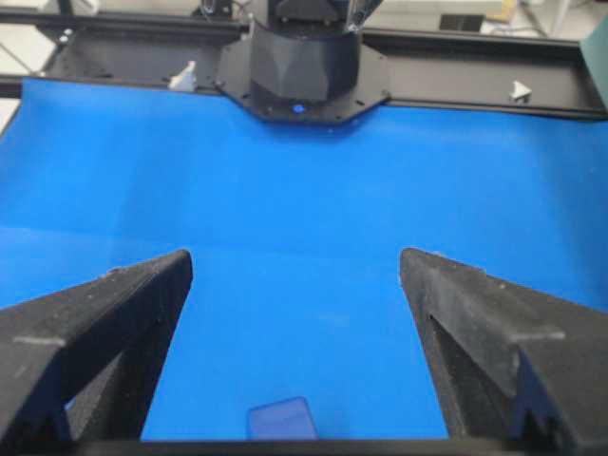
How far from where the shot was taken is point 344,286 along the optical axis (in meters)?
0.524

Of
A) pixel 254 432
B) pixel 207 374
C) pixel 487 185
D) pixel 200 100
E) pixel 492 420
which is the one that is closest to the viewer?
pixel 492 420

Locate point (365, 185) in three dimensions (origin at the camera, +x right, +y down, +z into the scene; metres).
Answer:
(0.065, -0.050, 0.614)

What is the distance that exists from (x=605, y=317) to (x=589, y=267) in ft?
1.649

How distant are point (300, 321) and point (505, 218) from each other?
0.236 metres

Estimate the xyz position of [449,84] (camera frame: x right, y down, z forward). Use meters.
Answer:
(0.184, -0.187, 0.760)

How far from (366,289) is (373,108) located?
0.257 metres

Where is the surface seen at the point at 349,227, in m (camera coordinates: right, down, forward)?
(0.045, -0.008, 0.572)

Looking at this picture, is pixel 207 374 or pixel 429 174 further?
pixel 429 174

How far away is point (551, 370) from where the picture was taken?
0.280 feet

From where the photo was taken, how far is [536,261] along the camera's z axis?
21.95 inches

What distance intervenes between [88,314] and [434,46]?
78.9 centimetres

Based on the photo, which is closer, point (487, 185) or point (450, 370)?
point (450, 370)

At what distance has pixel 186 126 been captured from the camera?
0.660m

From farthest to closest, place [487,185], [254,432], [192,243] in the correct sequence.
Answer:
[487,185] → [192,243] → [254,432]

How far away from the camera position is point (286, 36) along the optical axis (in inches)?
25.15

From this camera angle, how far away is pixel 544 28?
2.154 m

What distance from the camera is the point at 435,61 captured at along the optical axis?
0.794 meters

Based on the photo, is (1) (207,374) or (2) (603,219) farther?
(2) (603,219)

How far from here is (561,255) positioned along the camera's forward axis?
56.5cm

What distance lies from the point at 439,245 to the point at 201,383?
249 mm

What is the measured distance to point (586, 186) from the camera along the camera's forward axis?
24.95 inches

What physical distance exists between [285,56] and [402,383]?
14.44 inches
